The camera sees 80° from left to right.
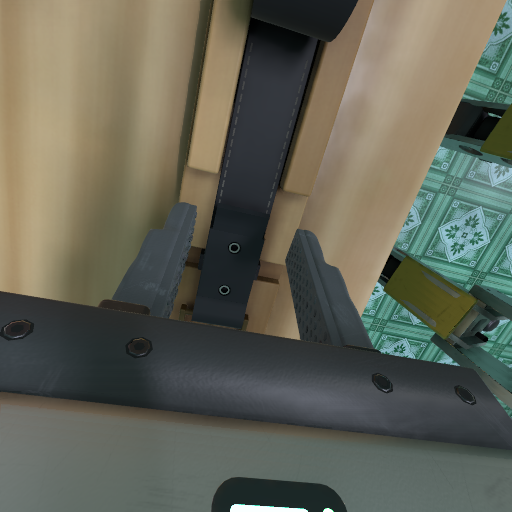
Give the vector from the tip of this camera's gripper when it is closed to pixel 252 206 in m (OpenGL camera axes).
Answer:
(0.004, 0.020, -0.041)

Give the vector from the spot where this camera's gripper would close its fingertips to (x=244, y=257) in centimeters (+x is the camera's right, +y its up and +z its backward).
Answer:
(-0.1, -1.2, -4.9)

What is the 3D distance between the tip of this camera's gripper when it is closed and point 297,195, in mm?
61

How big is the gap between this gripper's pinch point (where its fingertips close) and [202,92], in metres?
0.08

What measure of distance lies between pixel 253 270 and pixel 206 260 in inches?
1.26

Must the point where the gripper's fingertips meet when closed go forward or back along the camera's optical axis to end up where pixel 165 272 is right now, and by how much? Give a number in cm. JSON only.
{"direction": "back", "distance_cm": 5.5}

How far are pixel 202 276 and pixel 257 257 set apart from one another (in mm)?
39

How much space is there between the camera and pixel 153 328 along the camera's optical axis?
6.1 centimetres

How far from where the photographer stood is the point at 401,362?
7.2 cm

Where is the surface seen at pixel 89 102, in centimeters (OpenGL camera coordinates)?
(-10.5, 9.7, -19.3)

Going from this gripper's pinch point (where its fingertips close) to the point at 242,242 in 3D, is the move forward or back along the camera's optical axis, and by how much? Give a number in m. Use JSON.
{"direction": "forward", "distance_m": 0.044}

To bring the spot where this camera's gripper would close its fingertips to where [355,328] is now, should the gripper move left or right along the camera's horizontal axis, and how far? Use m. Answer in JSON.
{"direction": "right", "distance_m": 0.038}

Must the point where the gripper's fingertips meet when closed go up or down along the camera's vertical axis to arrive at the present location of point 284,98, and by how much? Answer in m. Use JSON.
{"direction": "up", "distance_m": 0.077}

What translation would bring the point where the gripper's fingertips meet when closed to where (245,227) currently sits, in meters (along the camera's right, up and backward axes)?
(0.000, 0.007, -0.039)

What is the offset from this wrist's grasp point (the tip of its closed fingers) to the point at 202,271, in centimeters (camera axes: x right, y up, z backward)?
(-2.9, -2.1, -5.1)

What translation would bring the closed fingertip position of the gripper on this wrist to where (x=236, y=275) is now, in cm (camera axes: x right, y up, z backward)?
(-0.7, -2.4, -5.4)

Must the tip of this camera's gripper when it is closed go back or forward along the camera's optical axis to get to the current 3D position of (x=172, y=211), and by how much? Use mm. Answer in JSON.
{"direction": "back", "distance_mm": 21}

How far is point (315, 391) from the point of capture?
0.06m

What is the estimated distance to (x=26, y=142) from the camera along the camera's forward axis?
20.0 centimetres

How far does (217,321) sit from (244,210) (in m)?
0.08
